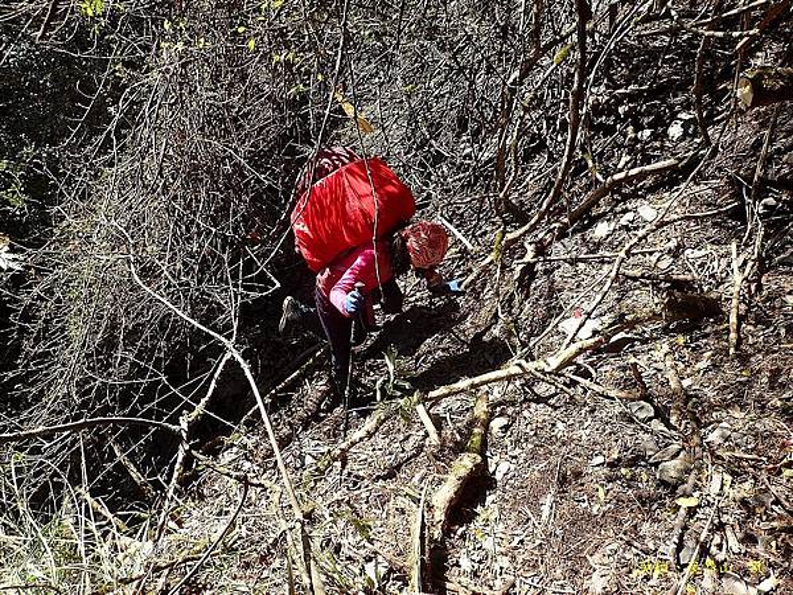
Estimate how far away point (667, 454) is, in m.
2.777
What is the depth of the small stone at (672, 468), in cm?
270.0
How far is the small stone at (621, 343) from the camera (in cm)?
329.9
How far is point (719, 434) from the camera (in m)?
2.725
